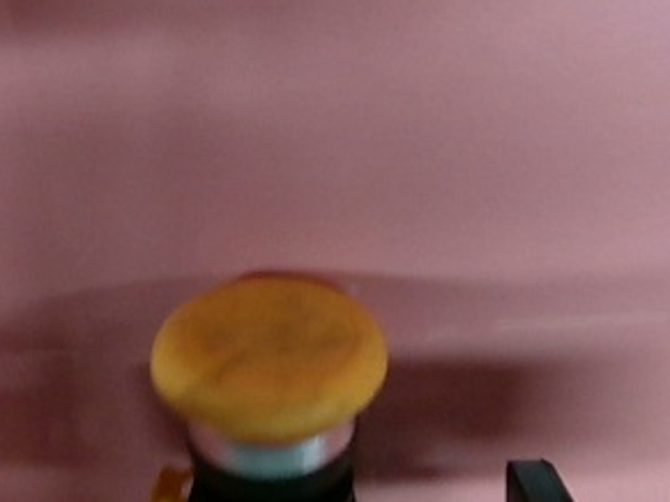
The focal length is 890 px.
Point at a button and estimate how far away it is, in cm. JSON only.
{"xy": [268, 351], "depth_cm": 16.1}
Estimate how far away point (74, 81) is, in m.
0.166
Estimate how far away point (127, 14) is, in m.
0.162
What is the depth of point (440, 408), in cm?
18.5
